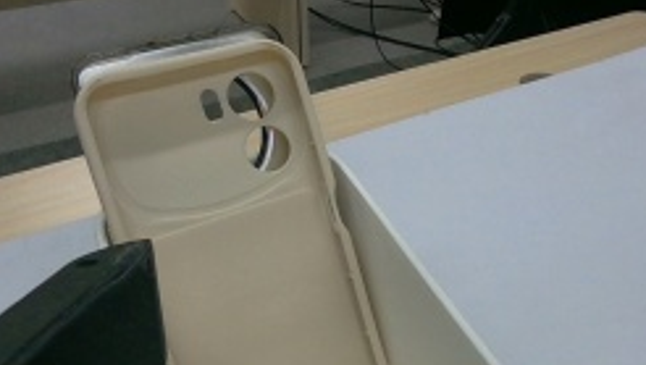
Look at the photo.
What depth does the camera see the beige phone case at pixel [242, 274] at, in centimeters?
That's 22.2 centimeters.
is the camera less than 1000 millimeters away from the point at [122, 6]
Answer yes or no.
No
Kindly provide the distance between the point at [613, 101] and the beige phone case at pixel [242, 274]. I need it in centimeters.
My estimate is 37.9 centimeters.
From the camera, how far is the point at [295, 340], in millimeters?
Somewhere near 228 millimeters.
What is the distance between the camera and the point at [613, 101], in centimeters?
46.2 centimeters or so.
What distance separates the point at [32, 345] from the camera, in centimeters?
About 6.5 centimeters from the camera.
